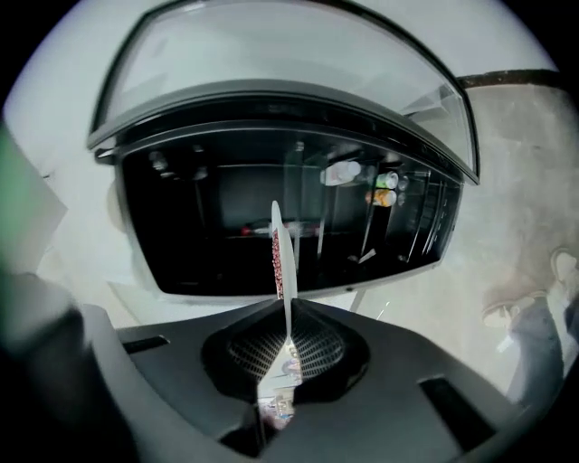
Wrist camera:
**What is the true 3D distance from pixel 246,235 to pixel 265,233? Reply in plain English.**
It comes to 7.4 cm.

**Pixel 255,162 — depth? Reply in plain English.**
About 44.8 cm.

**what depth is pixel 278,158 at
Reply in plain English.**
I'd estimate 40.9 cm.

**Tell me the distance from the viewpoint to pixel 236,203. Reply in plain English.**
49.7 cm from the camera.

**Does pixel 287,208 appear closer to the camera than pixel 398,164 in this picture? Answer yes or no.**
No

